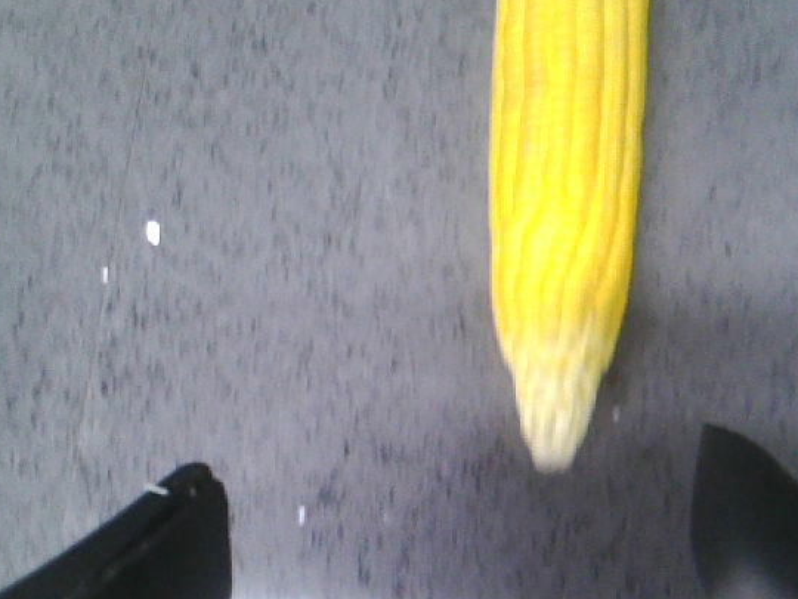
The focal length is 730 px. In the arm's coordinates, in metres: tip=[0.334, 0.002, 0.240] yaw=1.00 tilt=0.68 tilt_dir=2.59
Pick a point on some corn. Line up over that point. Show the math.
Corn: pixel (569, 51)
Where the gripper would land: (476, 531)
Error right in the picture ≈ 0.034 m
Error up in the picture ≈ 0.142 m
Picture right, in the arm's axes = (cos(yaw), sin(yaw)) = (cos(1.00), sin(1.00)) = (0.540, 0.841)
Picture up, in the arm's axes = (-sin(yaw), cos(yaw)) = (-0.841, 0.540)
Move = error right × picture right + error up × picture up = 0.034 × (0.540, 0.841) + 0.142 × (-0.841, 0.540) = (-0.101, 0.105) m
Target = tip + move = (0.334, 0.002) + (-0.101, 0.105) = (0.233, 0.107) m
Length of the move = √((-0.101)² + 0.105²) = 0.146 m
Lined up already (within 0.02 m)? 0.146 ≥ 0.02, so no
